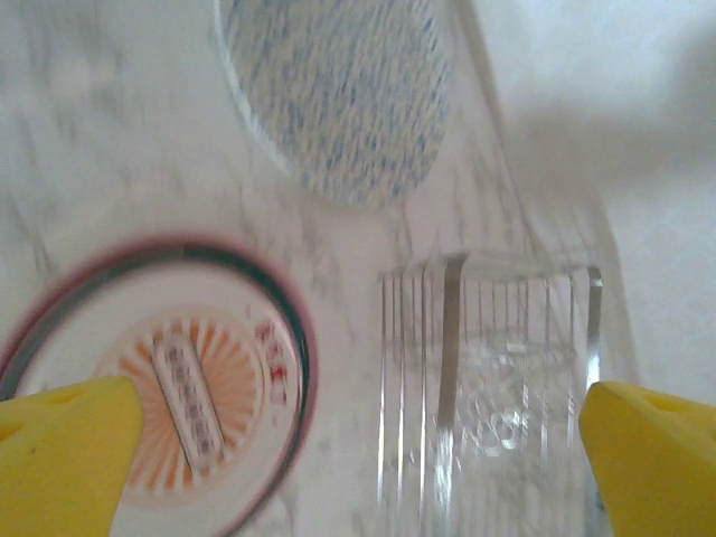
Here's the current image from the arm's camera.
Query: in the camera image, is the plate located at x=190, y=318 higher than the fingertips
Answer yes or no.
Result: Yes
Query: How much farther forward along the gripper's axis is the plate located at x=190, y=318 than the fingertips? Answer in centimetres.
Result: 15.4
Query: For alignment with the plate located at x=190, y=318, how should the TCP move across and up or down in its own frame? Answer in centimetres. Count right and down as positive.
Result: [-10.8, 9.2]
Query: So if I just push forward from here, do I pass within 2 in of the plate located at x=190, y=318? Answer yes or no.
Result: No
